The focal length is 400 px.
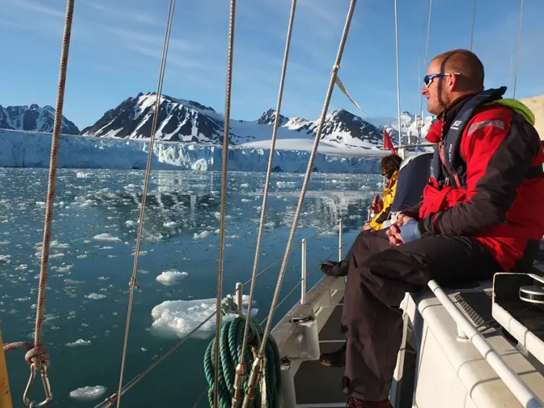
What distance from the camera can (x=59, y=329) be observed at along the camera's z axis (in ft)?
13.1

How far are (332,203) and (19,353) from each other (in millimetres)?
13009

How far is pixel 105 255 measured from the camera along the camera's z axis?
664cm

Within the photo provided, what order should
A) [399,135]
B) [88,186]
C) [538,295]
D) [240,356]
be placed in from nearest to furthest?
1. [538,295]
2. [240,356]
3. [399,135]
4. [88,186]

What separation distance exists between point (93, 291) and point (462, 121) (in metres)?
4.91

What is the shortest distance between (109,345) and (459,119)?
11.9 feet

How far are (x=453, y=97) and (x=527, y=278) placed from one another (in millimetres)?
646

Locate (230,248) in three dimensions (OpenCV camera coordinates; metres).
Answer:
(-0.77, 0.83, 7.48)

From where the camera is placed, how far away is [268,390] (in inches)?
55.8

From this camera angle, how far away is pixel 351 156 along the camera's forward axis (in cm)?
4527

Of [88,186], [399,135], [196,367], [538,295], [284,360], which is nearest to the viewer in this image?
[538,295]

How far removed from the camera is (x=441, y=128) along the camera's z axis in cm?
136

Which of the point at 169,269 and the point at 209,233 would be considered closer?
the point at 169,269

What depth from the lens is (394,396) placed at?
5.12ft

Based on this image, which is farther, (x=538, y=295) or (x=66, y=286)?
(x=66, y=286)

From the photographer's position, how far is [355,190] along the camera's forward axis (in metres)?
21.7

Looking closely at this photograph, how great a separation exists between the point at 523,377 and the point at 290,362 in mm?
1118

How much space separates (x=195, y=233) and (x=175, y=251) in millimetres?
1561

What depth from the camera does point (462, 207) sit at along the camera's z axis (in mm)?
1133

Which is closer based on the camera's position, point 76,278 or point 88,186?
point 76,278

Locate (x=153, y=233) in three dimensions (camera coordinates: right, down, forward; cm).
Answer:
(-262, 65, 880)

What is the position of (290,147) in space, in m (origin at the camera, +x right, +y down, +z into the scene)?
(3.30, -10.04, 72.08)

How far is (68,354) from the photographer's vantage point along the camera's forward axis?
3574 mm
